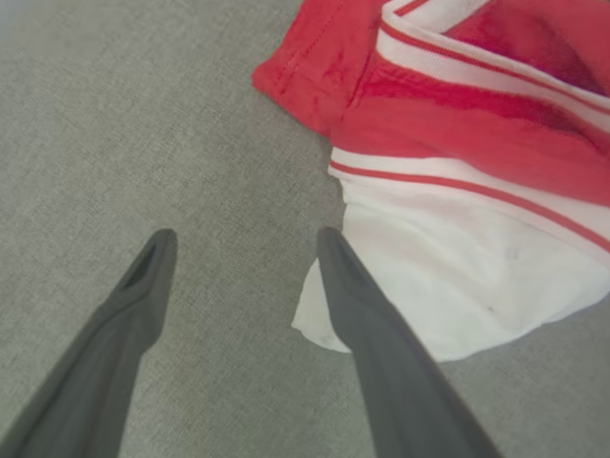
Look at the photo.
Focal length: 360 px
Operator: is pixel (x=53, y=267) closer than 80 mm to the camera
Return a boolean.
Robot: False
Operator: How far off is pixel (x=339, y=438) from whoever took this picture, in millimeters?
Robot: 173 mm.
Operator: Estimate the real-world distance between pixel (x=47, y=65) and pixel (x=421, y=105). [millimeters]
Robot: 215 mm.
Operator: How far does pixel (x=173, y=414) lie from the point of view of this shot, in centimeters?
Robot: 17.2 cm.
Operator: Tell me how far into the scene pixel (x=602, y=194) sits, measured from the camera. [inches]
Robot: 5.5 in.
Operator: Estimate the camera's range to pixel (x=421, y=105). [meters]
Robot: 0.153 m.
